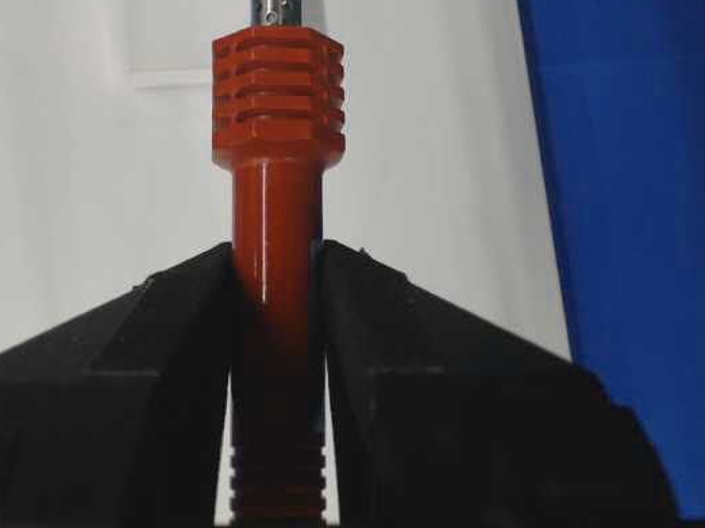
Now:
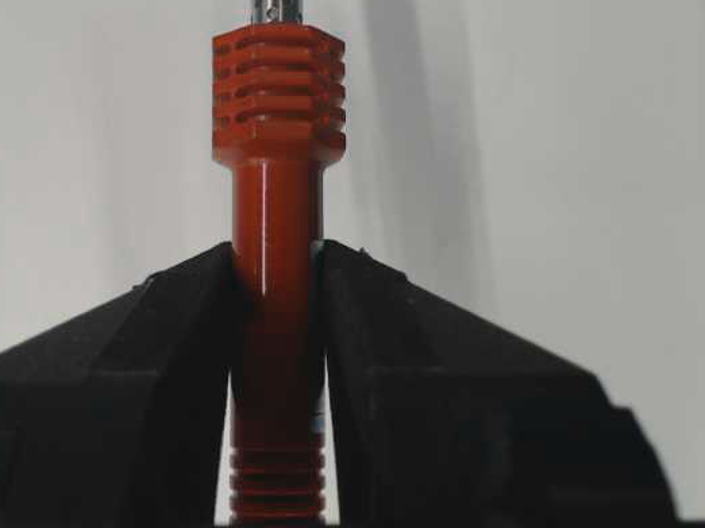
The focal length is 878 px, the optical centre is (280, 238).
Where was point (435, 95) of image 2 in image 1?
[336, 211]
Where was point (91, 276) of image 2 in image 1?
hidden
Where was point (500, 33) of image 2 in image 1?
[381, 166]
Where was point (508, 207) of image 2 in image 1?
hidden
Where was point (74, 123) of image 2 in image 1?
[69, 235]
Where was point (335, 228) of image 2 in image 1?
hidden
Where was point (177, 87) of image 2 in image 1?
[145, 207]
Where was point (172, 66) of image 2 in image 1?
[141, 193]
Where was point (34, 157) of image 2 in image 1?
[37, 260]
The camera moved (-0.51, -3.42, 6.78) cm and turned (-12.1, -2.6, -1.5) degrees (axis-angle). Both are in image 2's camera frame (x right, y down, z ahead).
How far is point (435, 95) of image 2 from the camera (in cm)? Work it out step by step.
Same point in image 1: (336, 211)
Lens distortion: small
Corrected for the turn = (336, 211) rotated by (12.1, 2.6, 1.5) degrees = (382, 23)
Parallax in y = 23 − 95 = -72 px
Pixels from centre = 23 − 238 = -215 px
Depth = (focal length × move down − pixels from centre × move ahead) ÷ parallax = (878 × (-3.42) − (-215) × 6.78) ÷ (-72) = (-3002.76 − (-1457.7)) ÷ (-72) = -1545.06 ÷ (-72) = 21.5 cm
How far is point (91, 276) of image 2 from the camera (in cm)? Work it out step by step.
Same point in image 1: hidden, so can't triangulate
Depth ≈ 21.0 cm
